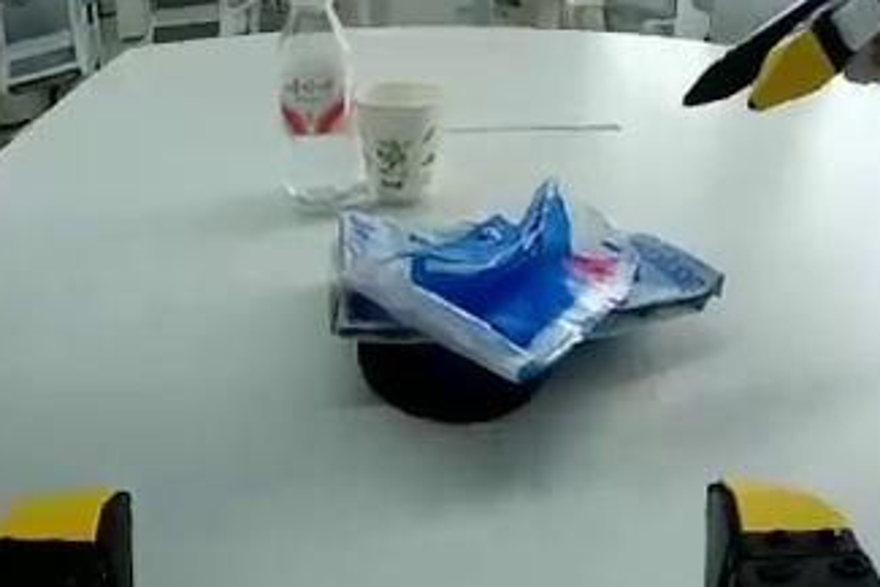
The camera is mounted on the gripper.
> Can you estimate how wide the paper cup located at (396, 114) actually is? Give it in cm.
I'd put it at 5.6 centimeters.
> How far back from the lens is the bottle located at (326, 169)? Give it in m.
Approximately 0.414 meters.
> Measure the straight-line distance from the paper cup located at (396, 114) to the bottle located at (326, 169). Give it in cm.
Looks like 6.5 centimeters.
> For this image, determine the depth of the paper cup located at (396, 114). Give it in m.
Estimated at 0.400 meters.
